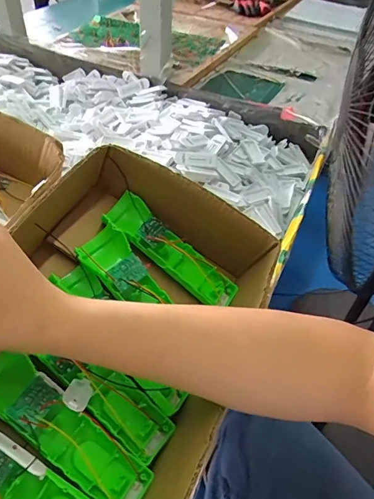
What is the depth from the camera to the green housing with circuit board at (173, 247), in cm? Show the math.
Edges: (115, 204), (231, 301)
Physical size parallel to the image plane ~ 16.1 cm
Size in pixels = sqrt((231 - 115)**2 + (301 - 204)**2) = 151 px
Focal length ~ 410 px
Depth = focal length * physical size / size in pixels = 410 * 16.1 / 151 = 43.7 cm
